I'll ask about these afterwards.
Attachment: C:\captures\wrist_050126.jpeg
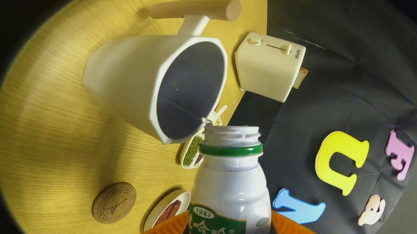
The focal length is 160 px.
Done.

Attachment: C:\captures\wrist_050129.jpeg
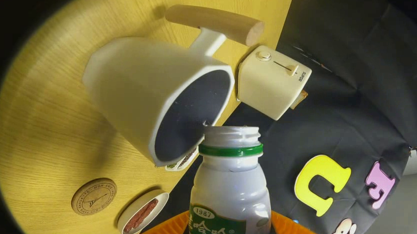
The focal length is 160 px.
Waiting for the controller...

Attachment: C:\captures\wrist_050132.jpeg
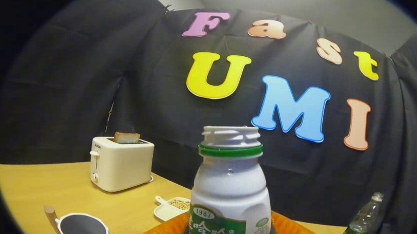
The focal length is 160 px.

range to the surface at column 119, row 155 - 42.8 centimeters
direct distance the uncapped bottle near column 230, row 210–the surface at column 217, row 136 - 4.8 centimeters
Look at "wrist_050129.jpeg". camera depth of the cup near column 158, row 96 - 6.5 centimeters
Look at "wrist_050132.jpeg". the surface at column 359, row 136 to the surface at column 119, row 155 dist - 99.7 centimeters
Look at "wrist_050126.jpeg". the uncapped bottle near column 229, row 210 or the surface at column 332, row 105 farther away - the surface at column 332, row 105
